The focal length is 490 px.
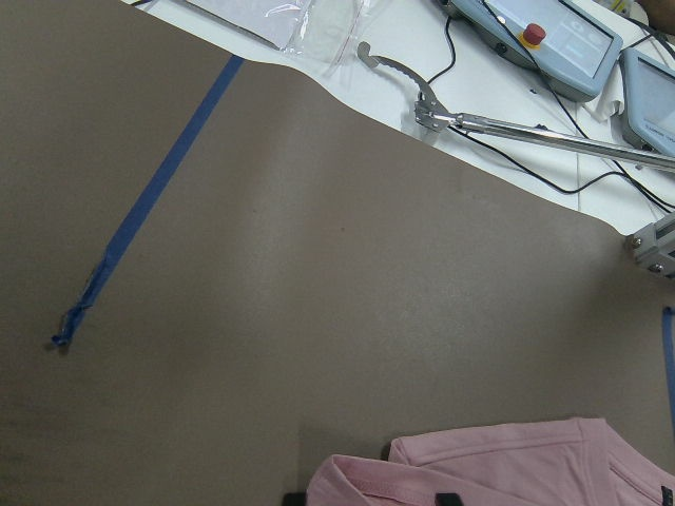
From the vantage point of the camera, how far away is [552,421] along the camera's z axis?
0.319m

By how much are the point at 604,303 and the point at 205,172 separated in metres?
0.317

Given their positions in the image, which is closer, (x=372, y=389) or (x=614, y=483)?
(x=372, y=389)

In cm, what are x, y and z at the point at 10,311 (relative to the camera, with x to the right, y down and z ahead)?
(-16.4, 2.8, 24.5)

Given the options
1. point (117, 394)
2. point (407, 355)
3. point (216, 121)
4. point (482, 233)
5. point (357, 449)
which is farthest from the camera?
point (482, 233)

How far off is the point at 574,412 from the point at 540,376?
31mm

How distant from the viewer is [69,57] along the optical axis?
0.331 m

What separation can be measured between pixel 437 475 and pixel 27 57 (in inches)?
14.41

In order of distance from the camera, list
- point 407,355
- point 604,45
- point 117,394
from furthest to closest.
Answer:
point 604,45 > point 407,355 > point 117,394

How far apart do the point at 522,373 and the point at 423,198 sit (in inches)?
5.68

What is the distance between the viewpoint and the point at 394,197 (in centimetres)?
36.8

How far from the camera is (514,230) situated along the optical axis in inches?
15.46

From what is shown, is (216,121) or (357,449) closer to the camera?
(357,449)

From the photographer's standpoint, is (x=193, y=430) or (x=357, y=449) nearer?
(x=193, y=430)

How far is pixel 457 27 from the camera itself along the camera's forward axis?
71.0cm

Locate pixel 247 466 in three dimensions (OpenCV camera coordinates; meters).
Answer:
(-0.046, 0.106, 0.247)

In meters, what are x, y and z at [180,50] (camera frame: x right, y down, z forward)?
(-0.118, -0.155, 0.368)

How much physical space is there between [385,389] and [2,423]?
0.194 metres

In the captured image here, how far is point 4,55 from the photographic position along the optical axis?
316mm

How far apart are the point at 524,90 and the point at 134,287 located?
2.024 feet

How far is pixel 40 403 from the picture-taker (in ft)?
0.756

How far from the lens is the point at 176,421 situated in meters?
0.246

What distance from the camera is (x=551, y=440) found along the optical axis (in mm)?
310
